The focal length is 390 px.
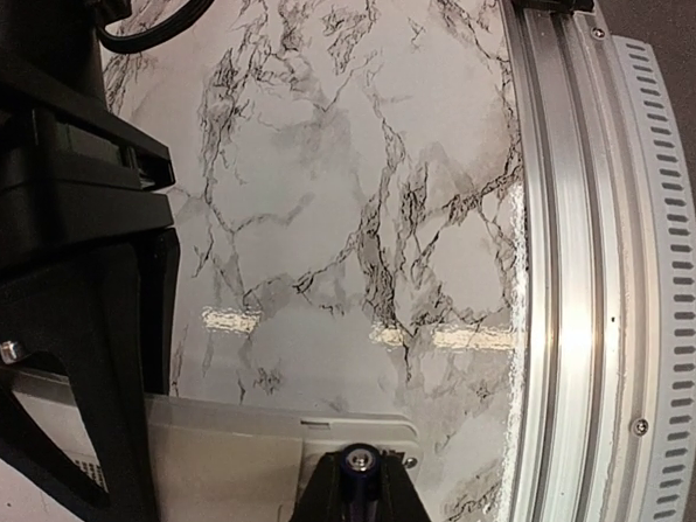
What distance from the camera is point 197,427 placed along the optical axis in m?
0.082

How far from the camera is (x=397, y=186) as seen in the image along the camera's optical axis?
22.9 centimetres

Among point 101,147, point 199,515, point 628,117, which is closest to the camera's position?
point 101,147

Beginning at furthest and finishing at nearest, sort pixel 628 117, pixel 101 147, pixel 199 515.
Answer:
pixel 628 117 > pixel 199 515 > pixel 101 147

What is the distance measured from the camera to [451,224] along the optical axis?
0.219 metres

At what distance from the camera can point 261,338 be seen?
0.225 metres

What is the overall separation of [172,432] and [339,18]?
0.295 meters

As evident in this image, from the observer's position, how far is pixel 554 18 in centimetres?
23.6

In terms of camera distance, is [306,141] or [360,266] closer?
[360,266]

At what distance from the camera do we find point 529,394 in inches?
7.58

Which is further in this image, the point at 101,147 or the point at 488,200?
the point at 488,200

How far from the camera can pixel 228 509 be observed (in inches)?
3.32

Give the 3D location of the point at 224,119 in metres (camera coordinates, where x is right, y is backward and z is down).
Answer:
(-0.089, -0.262, -0.101)

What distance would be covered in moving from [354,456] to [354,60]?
0.252 meters

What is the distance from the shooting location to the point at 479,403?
7.74 inches

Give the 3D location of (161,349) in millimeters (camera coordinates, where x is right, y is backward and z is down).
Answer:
(-49, -94, 23)

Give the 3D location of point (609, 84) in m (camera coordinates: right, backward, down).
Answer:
(0.183, -0.217, -0.126)

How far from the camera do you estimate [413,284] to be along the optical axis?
216 millimetres

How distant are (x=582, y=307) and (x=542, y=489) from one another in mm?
107

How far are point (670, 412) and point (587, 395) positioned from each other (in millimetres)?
64

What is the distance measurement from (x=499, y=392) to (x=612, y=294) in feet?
0.291

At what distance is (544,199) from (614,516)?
0.661ft
